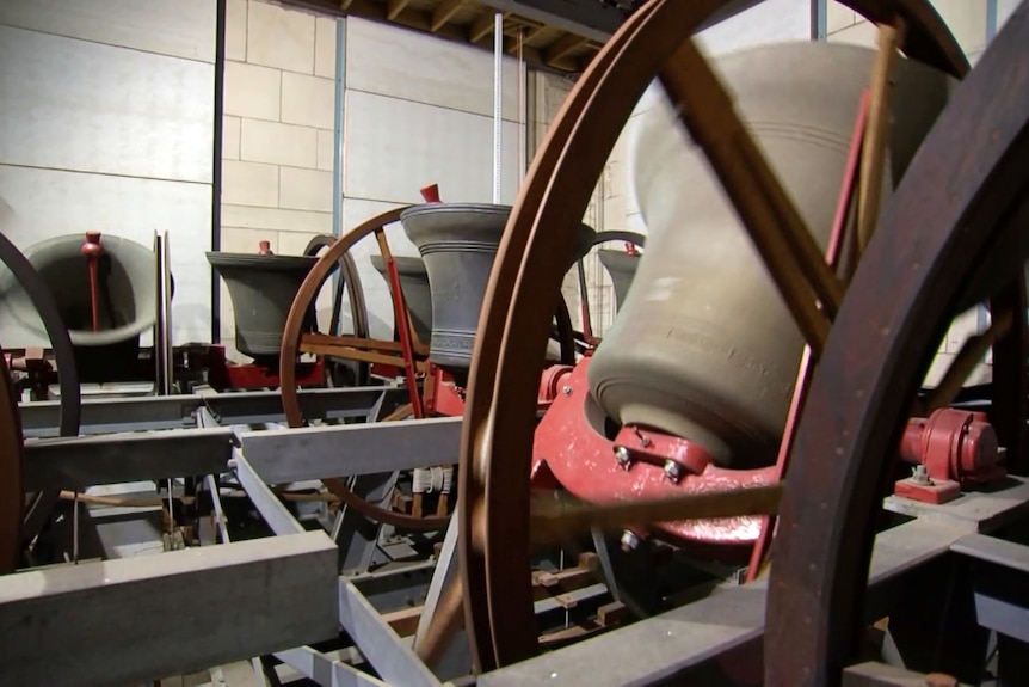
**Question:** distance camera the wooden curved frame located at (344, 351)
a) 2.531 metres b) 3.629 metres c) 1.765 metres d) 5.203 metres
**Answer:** b

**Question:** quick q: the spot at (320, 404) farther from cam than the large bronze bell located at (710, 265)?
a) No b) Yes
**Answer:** b

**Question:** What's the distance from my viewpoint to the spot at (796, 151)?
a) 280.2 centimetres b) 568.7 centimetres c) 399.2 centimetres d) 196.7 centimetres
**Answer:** d

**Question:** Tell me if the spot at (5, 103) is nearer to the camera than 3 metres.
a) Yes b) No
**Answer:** b

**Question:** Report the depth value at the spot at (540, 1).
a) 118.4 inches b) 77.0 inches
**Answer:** a

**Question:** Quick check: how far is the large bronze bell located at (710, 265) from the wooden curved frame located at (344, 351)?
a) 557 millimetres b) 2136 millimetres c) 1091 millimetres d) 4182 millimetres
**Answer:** b

